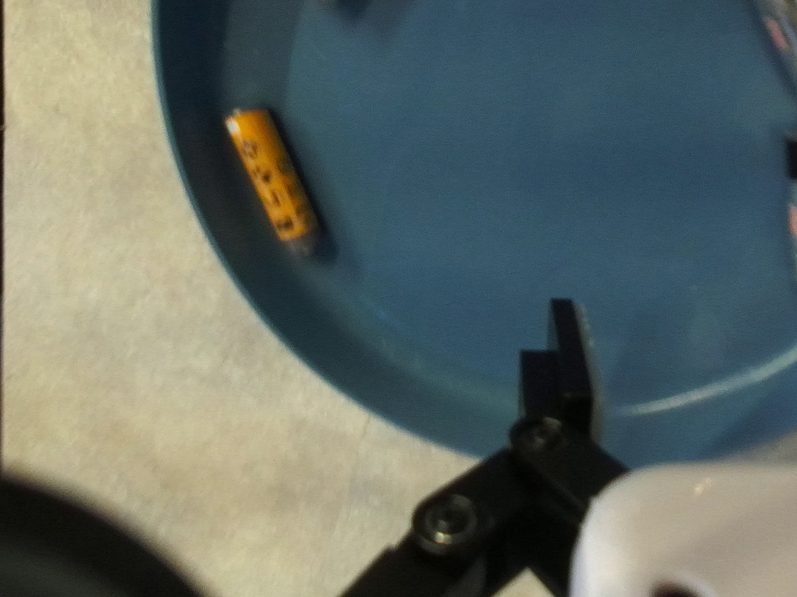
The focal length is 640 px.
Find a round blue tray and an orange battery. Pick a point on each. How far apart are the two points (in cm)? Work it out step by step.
Round blue tray: pixel (529, 179), depth ~ 21.3 cm
Orange battery: pixel (271, 177), depth ~ 20.8 cm
Gap across the image ~ 8.4 cm
Depth gap = 21.3 - 20.8 = 0.5 cm
Total distance = sqrt(gap across the image**2 + depth gap**2) = sqrt(8.4**2 + 0.5**2) = 8.4 cm
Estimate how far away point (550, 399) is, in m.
0.12
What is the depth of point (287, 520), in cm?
28.8
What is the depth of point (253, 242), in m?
0.22
